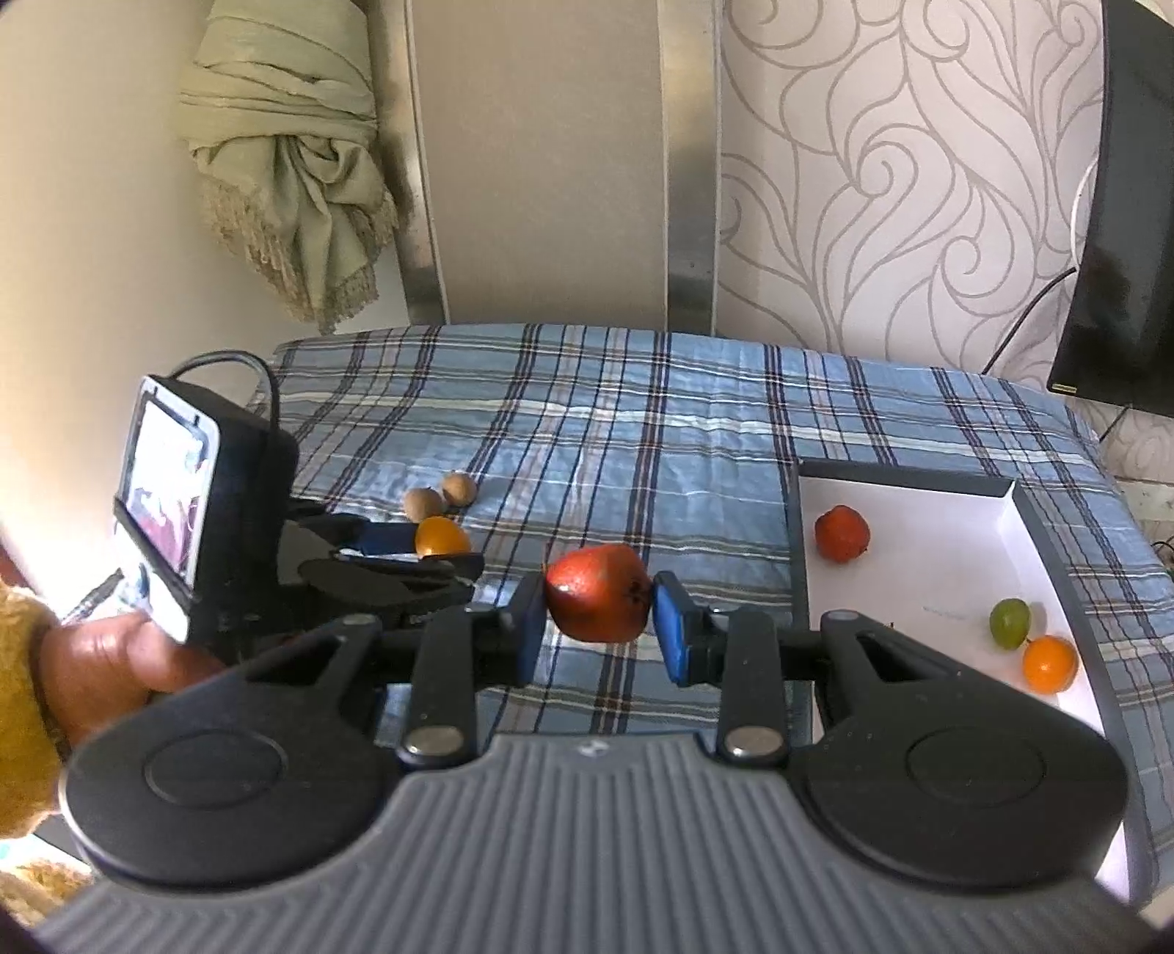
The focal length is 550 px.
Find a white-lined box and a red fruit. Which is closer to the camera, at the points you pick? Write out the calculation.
White-lined box: pixel (946, 543), depth ≈ 30.5 cm
Red fruit: pixel (598, 591), depth ≈ 13.0 cm
Depths: 13.0 < 30.5
Closer: red fruit
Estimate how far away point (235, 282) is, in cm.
52.7
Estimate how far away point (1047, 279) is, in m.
0.500
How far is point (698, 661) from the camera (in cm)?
9.4
